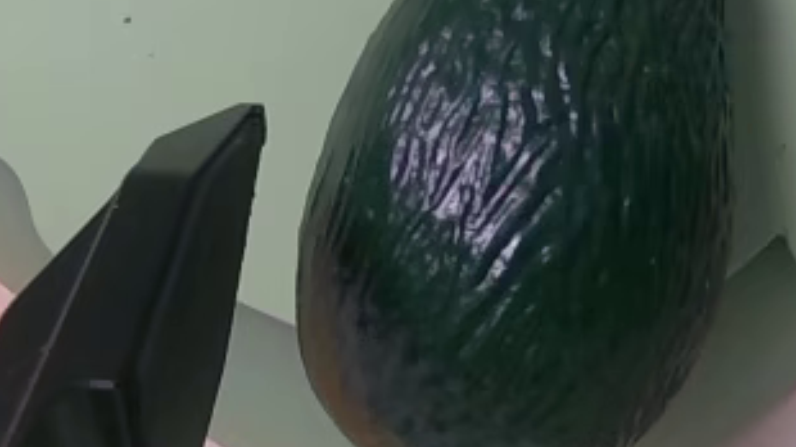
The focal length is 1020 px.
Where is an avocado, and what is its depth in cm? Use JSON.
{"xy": [522, 157], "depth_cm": 12.2}
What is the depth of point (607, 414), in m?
0.131
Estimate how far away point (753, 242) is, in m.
0.169
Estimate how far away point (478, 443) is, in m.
0.129
